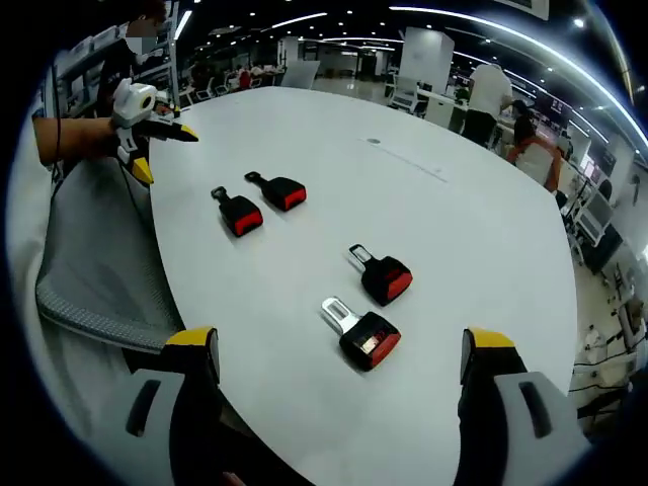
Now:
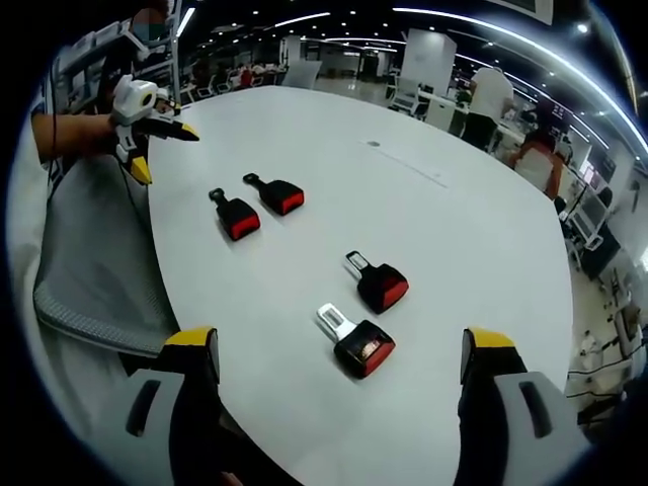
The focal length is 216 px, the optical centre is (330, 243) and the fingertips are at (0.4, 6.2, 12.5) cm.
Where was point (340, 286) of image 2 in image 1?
[344, 279]
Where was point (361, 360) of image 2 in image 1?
[367, 351]
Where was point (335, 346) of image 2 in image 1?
[340, 339]
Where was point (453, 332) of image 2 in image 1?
[457, 323]
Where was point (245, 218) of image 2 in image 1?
[248, 214]
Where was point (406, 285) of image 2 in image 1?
[410, 276]
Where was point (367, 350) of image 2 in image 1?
[372, 342]
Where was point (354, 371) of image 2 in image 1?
[360, 363]
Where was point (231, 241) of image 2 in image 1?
[234, 237]
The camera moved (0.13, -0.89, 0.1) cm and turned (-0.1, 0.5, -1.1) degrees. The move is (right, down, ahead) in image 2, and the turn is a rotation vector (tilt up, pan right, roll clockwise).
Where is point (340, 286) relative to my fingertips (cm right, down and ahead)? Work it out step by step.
In image 1: (344, 279)
Lens distortion: small
Without the rotation = (344, 279) rotated by (0.1, -0.5, 1.1) degrees = (341, 279)
Shift in y = 279 - 286 = -7 px, too small to triangulate
Estimated depth: about 27.7 cm
Right of the camera = (x - centre x) * depth / focal length = (340 - 330) * 27.7 / 216 = 1.3 cm
Down from the camera = (y - centre y) * depth / focal length = (286 - 243) * 27.7 / 216 = 5.5 cm
From the fingertips = (right, down, depth) - fingertips = (1.3, 5.5, 27.7) - (0.4, 6.2, 12.5) = (0.9, -0.7, 15.2) cm
Between the fingers? no
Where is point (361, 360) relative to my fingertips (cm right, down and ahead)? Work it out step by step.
In image 1: (367, 351)
Lens distortion: too large to triangulate
Estimated depth: about 18.9 cm
Right of the camera: about 3.1 cm
Down from the camera: about 11.6 cm
From the fingertips = (right, down, depth) - fingertips = (3.1, 11.6, 18.9) - (0.4, 6.2, 12.5) = (2.7, 5.4, 6.4) cm
Between the fingers? no
